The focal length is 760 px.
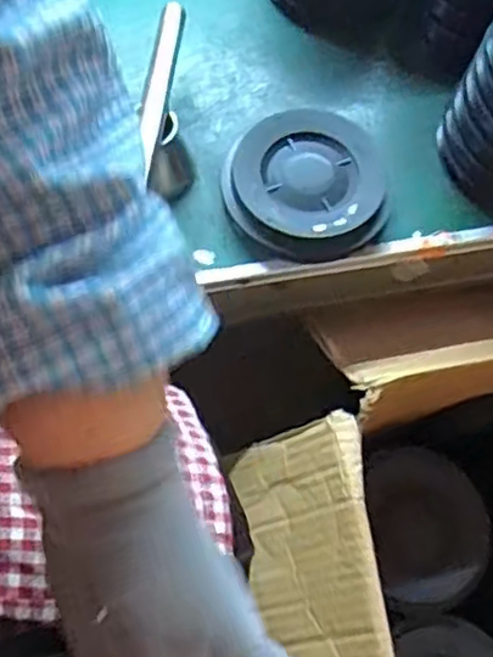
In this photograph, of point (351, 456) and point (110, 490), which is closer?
point (110, 490)

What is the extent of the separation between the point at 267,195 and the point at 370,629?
28.6 centimetres

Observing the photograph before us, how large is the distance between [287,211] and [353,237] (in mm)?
49

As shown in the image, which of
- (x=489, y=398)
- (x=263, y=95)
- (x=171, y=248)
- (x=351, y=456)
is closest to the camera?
(x=171, y=248)

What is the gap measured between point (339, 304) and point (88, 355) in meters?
0.491

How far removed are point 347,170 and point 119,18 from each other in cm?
23.7

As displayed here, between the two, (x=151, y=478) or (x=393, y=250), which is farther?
(x=393, y=250)

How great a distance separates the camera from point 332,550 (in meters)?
0.512

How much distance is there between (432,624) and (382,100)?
41.1 cm

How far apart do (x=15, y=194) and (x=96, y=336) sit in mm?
45

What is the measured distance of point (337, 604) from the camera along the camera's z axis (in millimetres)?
502

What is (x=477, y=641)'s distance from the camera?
603mm

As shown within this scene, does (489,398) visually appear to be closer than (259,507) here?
No

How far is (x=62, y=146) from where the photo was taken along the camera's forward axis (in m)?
0.212

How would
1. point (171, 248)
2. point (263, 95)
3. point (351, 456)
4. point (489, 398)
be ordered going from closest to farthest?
point (171, 248) → point (351, 456) → point (263, 95) → point (489, 398)

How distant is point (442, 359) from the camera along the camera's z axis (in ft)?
1.799

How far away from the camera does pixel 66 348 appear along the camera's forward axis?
21.0 centimetres

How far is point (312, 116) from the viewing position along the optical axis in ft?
1.820

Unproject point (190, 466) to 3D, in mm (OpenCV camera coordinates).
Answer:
(-29, 70, 399)

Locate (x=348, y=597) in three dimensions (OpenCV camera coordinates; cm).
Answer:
(6.4, 16.8, 49.6)

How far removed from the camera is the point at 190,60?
0.591m

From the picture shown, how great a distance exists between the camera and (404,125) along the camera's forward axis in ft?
1.933

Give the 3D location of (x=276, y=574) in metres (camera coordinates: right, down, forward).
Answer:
(0.021, 0.168, 0.543)
